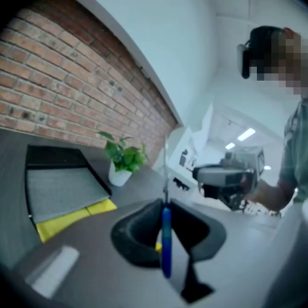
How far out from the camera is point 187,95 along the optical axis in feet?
3.016

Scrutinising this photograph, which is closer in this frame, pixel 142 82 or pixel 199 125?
pixel 142 82

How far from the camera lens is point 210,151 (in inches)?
186.50

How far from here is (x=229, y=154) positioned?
18.2cm

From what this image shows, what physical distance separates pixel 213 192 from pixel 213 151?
558.7 cm

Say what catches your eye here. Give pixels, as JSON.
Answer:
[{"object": "blue handle", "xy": [166, 241]}, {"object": "black tray", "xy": [54, 157]}]

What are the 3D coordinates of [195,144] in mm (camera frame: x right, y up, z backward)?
(1311, 322, -2703)

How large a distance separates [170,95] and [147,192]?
30.98 inches

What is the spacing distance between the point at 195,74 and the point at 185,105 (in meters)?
0.414

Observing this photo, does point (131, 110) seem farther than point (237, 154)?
Yes

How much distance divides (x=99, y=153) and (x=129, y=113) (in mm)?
370

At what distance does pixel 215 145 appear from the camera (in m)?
4.620

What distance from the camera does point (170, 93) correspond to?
27.57 inches

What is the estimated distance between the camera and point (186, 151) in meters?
2.179

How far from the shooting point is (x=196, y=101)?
1.186 metres

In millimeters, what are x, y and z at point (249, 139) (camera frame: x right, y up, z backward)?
(3665, 564, -2398)

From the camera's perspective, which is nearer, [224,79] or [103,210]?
[103,210]

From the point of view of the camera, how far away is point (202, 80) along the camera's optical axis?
0.964 meters
